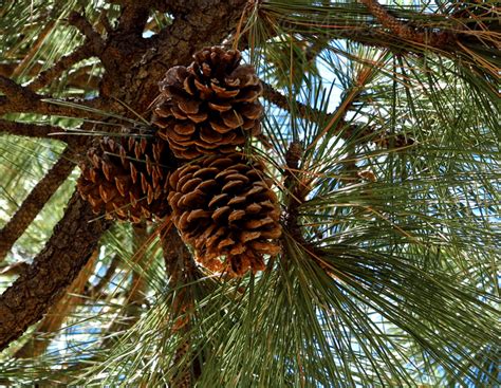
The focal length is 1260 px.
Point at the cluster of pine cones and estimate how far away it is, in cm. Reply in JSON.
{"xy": [195, 165], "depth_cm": 100.0}
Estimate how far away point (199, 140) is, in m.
1.00
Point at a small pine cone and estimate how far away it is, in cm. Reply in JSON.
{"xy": [226, 213], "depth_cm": 97.4}
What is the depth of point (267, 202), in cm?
97.3
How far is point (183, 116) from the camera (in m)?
0.99
